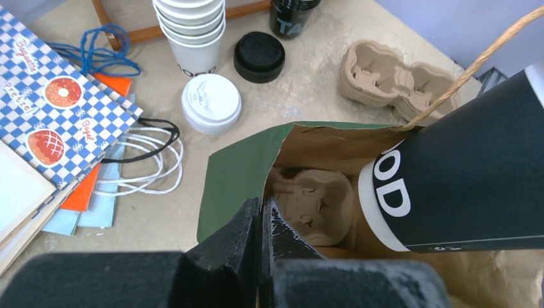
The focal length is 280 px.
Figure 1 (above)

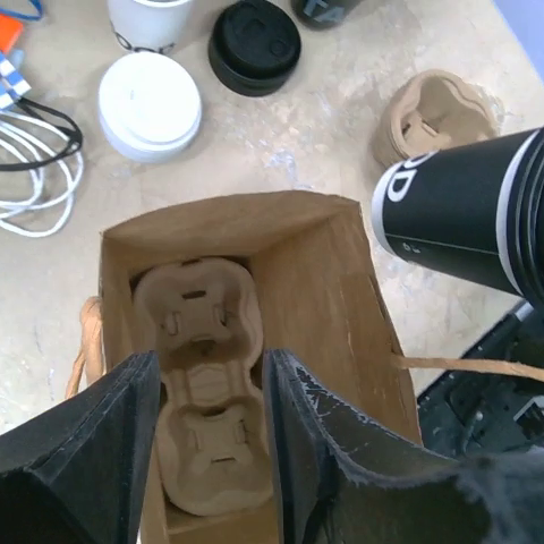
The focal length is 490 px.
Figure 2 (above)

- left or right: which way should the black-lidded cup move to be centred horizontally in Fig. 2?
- left
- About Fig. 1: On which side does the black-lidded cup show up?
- right
